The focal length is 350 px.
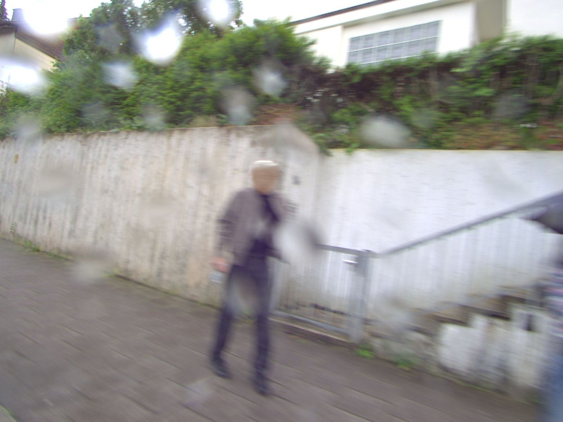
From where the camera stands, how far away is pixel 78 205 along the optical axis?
720 cm

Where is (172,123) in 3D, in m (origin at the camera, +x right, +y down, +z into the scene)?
(-2.09, -1.61, 6.61)

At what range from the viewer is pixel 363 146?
599cm

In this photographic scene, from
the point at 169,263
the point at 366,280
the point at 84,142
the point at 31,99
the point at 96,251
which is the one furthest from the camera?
the point at 31,99

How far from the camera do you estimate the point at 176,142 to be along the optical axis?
19.7 feet

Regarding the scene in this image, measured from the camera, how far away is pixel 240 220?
3.00 m

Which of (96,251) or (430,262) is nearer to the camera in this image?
(430,262)

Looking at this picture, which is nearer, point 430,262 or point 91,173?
point 430,262

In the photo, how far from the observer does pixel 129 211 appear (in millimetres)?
6321

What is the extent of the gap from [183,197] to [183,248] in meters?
0.83

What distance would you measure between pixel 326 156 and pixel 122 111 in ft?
15.5

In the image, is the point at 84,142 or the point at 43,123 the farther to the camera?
the point at 43,123

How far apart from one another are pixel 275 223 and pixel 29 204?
26.0 ft

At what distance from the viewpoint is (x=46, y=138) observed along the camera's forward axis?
8211 millimetres

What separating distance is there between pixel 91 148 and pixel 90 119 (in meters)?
1.12

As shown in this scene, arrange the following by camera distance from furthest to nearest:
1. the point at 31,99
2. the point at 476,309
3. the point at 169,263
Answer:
the point at 31,99
the point at 169,263
the point at 476,309

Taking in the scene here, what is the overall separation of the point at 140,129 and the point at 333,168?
366cm

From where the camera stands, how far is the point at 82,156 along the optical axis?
24.0 ft

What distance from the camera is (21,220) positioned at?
329 inches

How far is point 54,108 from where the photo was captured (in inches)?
368

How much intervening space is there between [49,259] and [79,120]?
3.35 metres

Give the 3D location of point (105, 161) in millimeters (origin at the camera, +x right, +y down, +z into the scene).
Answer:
(-3560, -959, 6906)

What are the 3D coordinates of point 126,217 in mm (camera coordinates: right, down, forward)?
(-2910, 118, 6387)
